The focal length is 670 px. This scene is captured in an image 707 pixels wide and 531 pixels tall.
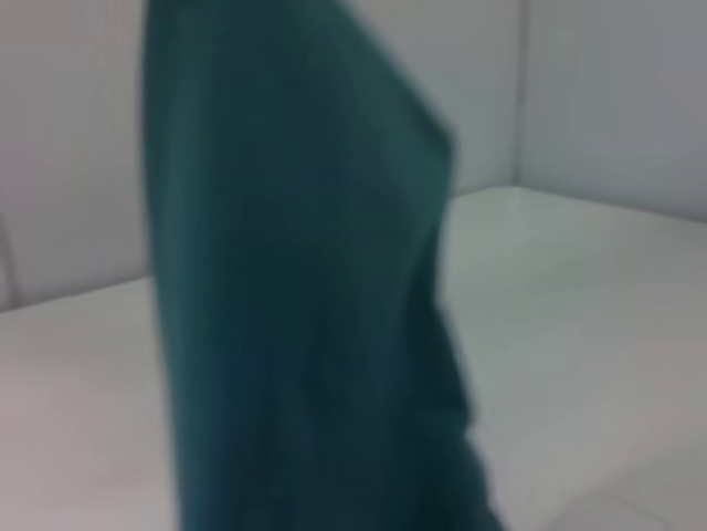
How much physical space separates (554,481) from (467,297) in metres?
0.271

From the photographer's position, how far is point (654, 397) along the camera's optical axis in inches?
18.24

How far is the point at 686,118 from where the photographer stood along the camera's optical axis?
2.778 feet

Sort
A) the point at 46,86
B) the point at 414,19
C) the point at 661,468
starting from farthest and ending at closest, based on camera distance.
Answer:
the point at 414,19, the point at 46,86, the point at 661,468

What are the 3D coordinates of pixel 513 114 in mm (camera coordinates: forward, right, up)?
(960, 218, 218)

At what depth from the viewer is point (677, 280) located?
2.201 feet

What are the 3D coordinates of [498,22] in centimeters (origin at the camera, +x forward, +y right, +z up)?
(88.5, 18.1, 32.1)

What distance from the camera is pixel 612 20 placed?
86.9 cm

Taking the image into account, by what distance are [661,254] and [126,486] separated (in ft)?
1.995

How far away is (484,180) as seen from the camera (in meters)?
0.972

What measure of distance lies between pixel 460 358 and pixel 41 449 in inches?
11.54

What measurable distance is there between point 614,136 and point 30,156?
0.719 metres

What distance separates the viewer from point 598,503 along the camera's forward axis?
1.185ft

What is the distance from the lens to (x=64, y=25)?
0.551m

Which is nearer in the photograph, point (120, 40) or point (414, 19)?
point (120, 40)

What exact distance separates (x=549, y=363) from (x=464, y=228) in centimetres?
35.5

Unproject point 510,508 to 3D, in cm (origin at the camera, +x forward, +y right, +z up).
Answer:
(35.8, 8.0, -12.8)

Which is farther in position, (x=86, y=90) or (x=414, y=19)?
(x=414, y=19)

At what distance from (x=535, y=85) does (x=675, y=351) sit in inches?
21.59

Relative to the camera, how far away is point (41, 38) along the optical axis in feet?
1.784

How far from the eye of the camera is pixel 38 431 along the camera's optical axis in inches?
16.90

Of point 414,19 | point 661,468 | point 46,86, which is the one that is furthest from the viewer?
point 414,19

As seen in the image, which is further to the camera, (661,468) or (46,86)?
(46,86)
